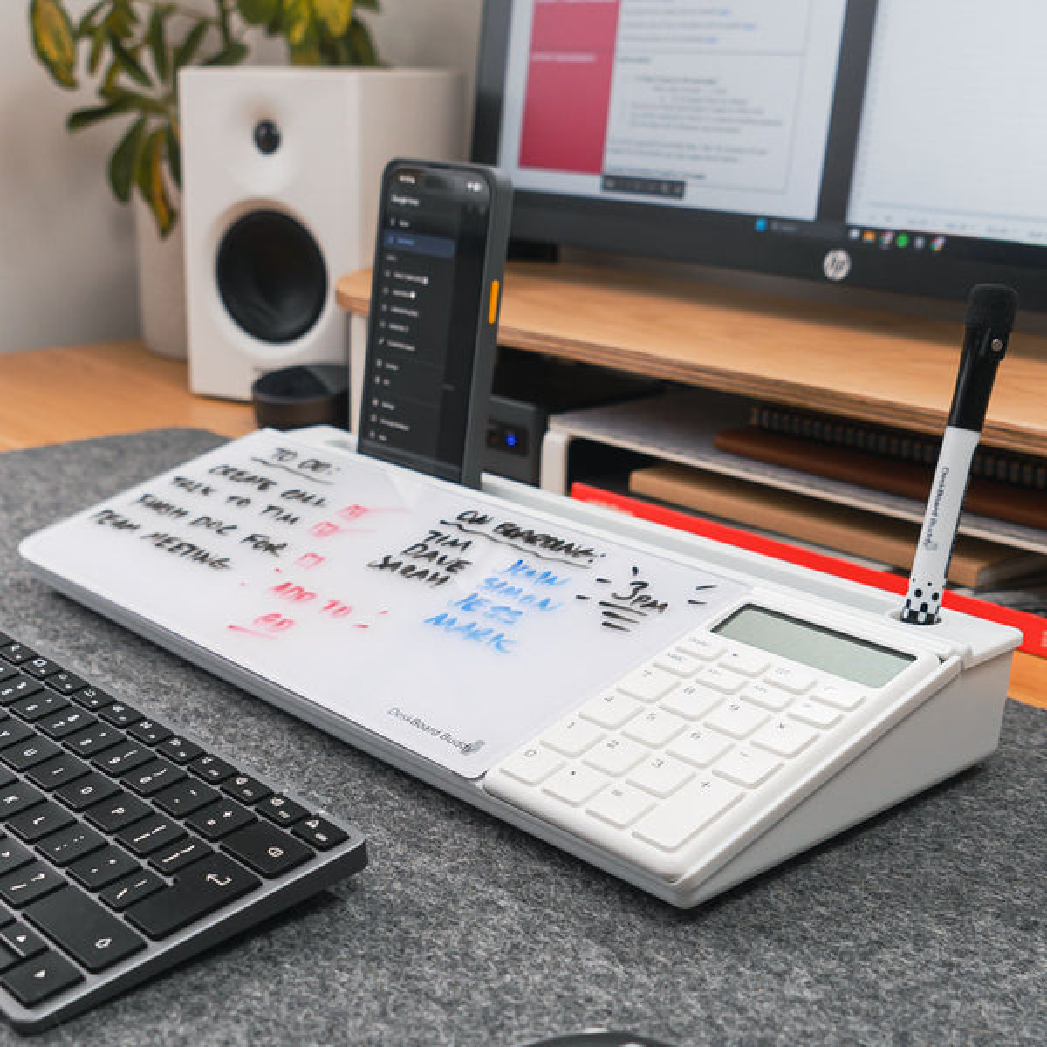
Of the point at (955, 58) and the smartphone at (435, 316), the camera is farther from the point at (955, 58).
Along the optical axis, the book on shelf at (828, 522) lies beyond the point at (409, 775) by 237 millimetres.
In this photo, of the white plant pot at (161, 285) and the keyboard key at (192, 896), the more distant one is the white plant pot.
